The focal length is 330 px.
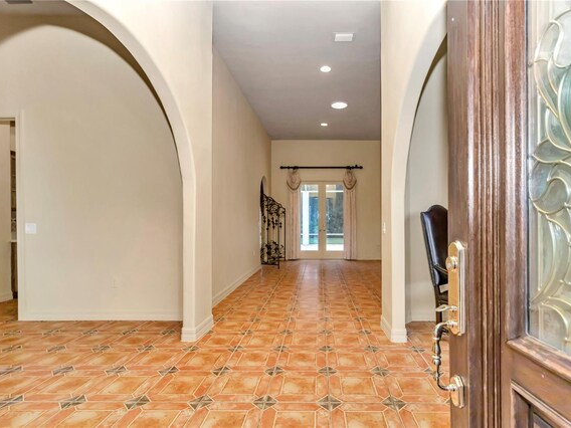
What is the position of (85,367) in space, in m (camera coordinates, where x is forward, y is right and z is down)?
(2.61, -1.53, 1.18)

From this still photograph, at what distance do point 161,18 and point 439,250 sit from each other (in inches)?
121

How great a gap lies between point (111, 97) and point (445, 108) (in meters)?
3.71

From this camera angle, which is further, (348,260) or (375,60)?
(348,260)

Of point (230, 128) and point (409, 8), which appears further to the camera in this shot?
point (230, 128)

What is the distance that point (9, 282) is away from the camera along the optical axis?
4.77 meters

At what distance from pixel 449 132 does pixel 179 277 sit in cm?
350

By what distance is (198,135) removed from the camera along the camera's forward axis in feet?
10.8

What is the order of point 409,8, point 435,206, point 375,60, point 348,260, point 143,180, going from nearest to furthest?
point 409,8 < point 435,206 < point 143,180 < point 375,60 < point 348,260

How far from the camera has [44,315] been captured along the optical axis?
3.83 metres

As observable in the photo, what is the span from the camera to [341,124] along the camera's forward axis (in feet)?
25.4

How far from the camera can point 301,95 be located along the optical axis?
19.7 ft

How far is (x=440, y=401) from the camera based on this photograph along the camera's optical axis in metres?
1.98

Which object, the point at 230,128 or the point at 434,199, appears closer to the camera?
the point at 434,199

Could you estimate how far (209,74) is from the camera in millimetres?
3637

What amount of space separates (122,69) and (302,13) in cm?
208

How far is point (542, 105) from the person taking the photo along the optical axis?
1.95ft

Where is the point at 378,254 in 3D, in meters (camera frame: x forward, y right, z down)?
(9.10, 2.60, 1.13)

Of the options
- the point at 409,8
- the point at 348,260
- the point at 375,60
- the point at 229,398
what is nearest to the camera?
the point at 229,398

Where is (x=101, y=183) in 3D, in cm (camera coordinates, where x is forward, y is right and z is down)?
(385, -209, -35)

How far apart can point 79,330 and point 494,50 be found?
4.10 metres

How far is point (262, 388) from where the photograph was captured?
221 cm

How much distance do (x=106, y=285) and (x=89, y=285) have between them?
0.18 metres
